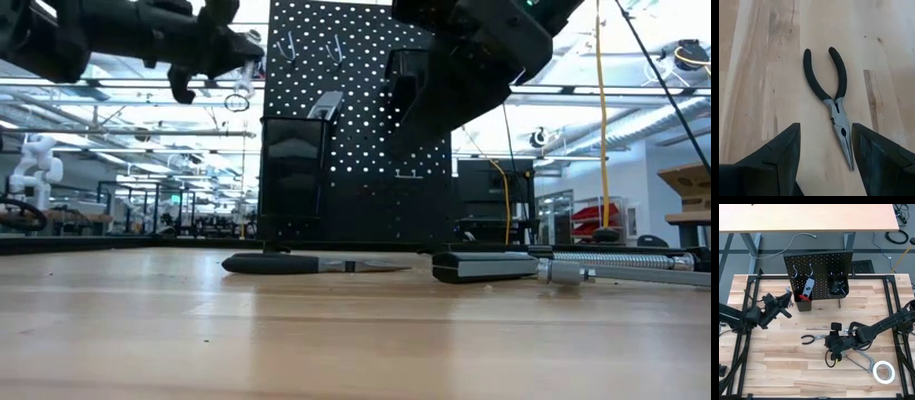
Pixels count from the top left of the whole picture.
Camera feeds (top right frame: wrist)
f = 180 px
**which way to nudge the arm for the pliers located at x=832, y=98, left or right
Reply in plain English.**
The pliers located at x=832, y=98 lies to the gripper's right.

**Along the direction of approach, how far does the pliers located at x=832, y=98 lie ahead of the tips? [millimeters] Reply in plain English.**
Along the tool axis, the pliers located at x=832, y=98 sits beyond the tool tip by 115 millimeters.

